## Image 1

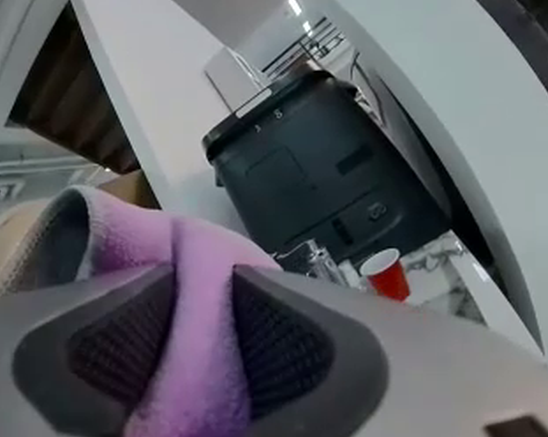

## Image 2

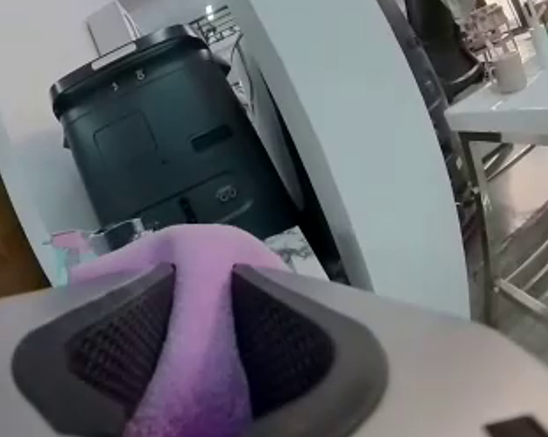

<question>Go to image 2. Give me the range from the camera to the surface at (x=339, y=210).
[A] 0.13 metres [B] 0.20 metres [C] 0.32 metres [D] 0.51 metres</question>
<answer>[D]</answer>
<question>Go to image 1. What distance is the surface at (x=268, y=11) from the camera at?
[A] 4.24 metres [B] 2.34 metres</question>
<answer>[A]</answer>
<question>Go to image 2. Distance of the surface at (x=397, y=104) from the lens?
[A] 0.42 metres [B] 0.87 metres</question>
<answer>[A]</answer>
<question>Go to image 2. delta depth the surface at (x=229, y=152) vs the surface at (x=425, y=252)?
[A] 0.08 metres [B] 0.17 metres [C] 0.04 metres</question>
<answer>[B]</answer>
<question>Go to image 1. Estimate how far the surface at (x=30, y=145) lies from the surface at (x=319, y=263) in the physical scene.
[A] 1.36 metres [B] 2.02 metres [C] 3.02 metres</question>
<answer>[C]</answer>
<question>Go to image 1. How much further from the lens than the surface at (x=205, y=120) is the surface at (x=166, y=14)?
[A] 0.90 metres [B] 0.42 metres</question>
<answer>[B]</answer>
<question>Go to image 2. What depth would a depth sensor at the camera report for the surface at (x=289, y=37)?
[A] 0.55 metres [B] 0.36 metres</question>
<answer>[B]</answer>
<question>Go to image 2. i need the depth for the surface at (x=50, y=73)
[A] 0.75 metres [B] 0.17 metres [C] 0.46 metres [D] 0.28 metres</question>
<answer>[A]</answer>
